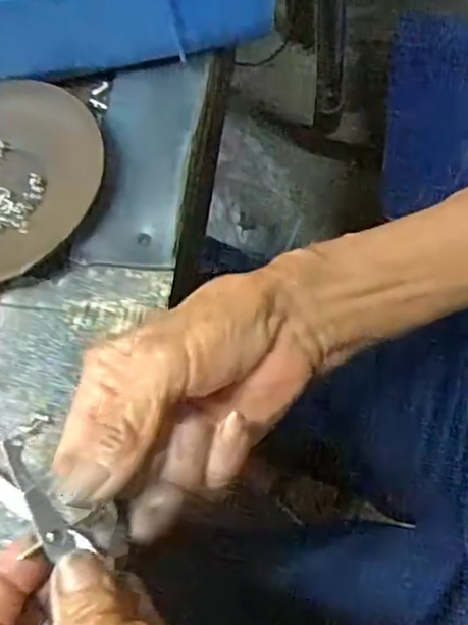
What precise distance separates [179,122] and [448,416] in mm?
218

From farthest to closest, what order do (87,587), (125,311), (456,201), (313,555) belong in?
(313,555) > (125,311) > (456,201) > (87,587)

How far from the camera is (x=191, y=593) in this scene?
354mm

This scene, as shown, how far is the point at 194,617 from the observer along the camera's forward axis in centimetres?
34.9

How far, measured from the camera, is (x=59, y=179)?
1.139ft

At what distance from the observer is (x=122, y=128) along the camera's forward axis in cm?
36.2

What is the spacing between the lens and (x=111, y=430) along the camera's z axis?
236 mm

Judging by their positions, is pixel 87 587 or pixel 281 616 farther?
pixel 281 616

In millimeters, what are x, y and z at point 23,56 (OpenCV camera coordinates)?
(-108, -133, 347)

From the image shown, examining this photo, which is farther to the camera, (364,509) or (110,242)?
(364,509)

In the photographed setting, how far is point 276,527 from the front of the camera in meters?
0.37

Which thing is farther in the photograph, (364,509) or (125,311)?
(364,509)

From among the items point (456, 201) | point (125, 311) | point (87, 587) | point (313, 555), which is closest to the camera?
point (87, 587)

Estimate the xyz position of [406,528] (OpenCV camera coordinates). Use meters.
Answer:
(0.093, 0.115, 0.361)

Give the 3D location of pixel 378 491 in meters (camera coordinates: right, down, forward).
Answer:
(0.080, 0.098, 0.369)

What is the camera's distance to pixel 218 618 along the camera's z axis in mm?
349

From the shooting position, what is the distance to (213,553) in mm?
363

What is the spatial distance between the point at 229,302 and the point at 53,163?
16.0cm

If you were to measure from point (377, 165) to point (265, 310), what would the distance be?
3.287ft

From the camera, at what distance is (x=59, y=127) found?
355mm

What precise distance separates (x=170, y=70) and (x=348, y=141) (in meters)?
0.84

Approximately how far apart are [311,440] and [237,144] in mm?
864

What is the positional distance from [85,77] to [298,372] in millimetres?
226
